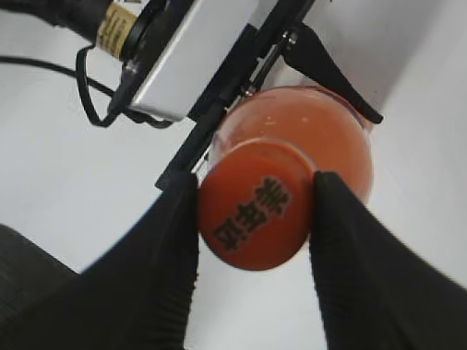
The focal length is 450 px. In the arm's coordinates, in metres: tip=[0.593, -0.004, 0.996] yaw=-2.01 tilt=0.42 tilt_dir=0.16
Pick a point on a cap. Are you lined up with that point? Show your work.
Cap: at (255, 215)
Spot straight below the gripper: (256, 209)
Offset right in the image: about 0.001 m
Offset up in the image: about 0.000 m
Image right, in the arm's axes = (cos(yaw), sin(yaw)) = (cos(-2.01), sin(-2.01)) = (-0.425, -0.905)
Image up, in the arm's axes = (-sin(yaw), cos(yaw)) = (0.905, -0.425)
Move = offset right * image right + offset up * image up = 0.001 * (-0.425, -0.905) + 0.000 * (0.905, -0.425) = (0.000, -0.001) m
Goal = tip + move = (0.593, -0.004) + (0.000, -0.001) = (0.593, -0.005) m
Distance to move = sqrt(0.000^2 + (-0.001)^2) = 0.001 m
Lined up (within 0.02 m)? 0.001 < 0.02, so yes
